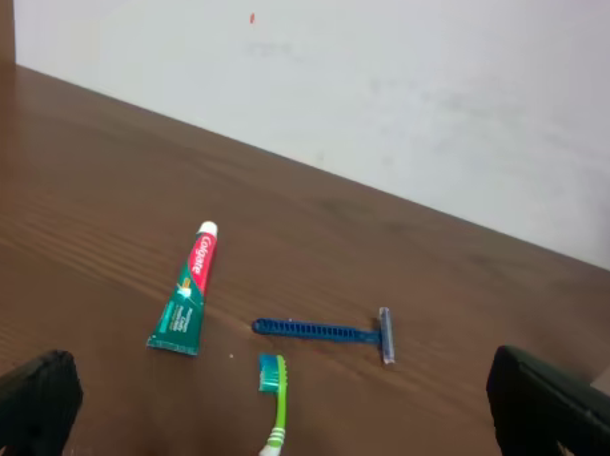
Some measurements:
In a mirrored copy of the camera image, which side of the blue ribbed handle would the toothpaste tube appear on: left or right?
[A] right
[B] left
A
With only leftward moves allowed in the camera's view, which of the blue ribbed handle or the toothpaste tube should be moved to close the gap between them?
[A] the blue ribbed handle
[B] the toothpaste tube
A
